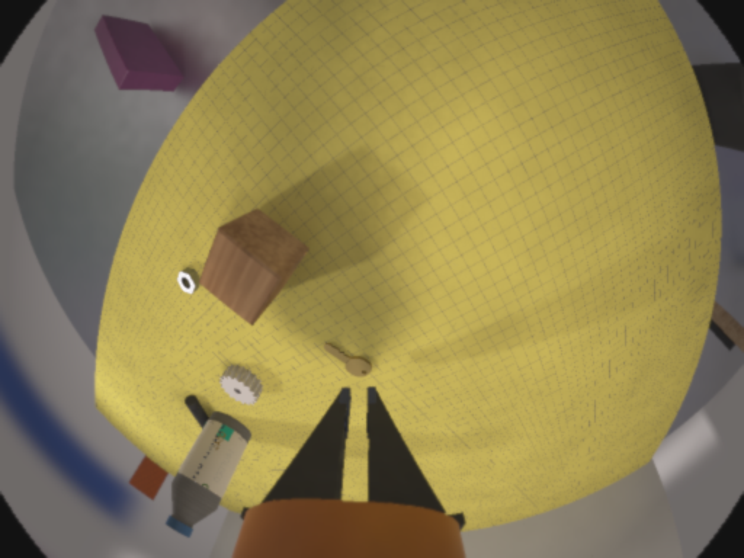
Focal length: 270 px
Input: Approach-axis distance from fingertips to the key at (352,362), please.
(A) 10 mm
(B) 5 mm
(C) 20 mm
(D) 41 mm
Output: C
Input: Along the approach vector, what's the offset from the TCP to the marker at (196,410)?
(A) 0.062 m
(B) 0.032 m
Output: A
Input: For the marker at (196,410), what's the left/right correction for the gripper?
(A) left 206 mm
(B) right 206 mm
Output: A
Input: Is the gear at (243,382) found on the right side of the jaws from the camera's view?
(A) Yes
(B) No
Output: B
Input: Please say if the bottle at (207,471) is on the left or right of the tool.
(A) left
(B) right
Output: A
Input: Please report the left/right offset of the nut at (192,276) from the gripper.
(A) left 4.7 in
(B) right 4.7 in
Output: A
